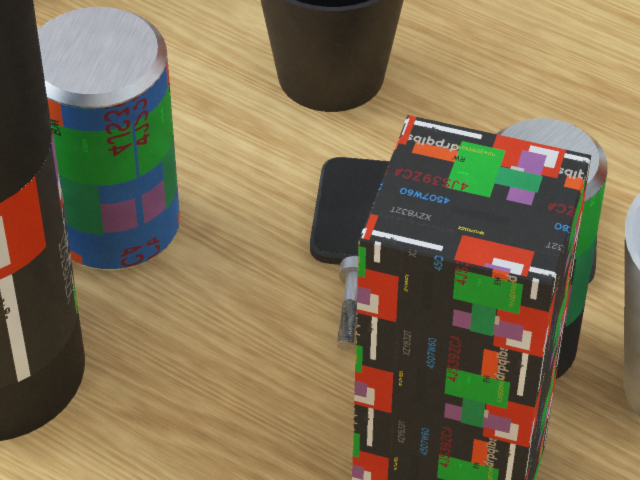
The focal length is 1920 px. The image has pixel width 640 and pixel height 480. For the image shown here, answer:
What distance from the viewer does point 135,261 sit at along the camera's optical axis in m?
0.946

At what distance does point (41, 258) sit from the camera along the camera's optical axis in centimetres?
81.6

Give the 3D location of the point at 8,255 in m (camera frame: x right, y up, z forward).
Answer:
(-0.129, -0.006, 0.797)

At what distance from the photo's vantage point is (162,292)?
0.943 metres

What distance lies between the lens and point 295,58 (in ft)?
3.264

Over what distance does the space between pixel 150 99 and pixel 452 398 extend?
0.701ft

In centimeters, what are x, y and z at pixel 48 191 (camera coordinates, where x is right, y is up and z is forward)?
(-11.3, 2.0, 80.1)

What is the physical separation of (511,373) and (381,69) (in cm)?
31.3

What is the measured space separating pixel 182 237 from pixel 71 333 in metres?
0.111

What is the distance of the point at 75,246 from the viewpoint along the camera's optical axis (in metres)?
0.940

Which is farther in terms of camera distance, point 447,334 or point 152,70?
point 152,70

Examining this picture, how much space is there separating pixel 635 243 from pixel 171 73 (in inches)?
12.10

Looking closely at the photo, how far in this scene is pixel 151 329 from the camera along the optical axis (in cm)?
92.8

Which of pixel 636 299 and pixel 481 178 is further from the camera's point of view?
pixel 636 299

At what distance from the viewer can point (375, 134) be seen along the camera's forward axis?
1.014 metres

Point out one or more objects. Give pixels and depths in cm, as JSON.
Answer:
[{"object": "box", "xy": [463, 304], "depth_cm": 71.8}, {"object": "can", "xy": [112, 135], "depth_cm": 87.7}]

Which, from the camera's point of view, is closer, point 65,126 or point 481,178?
point 481,178

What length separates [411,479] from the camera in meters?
0.814
